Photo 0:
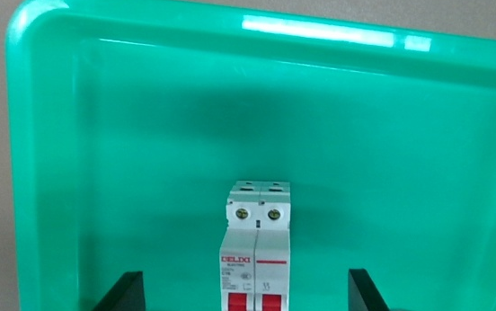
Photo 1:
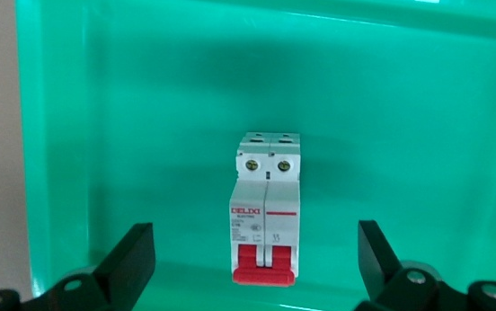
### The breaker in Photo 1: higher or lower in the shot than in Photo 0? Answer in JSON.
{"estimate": "higher"}

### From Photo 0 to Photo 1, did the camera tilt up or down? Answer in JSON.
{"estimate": "down"}

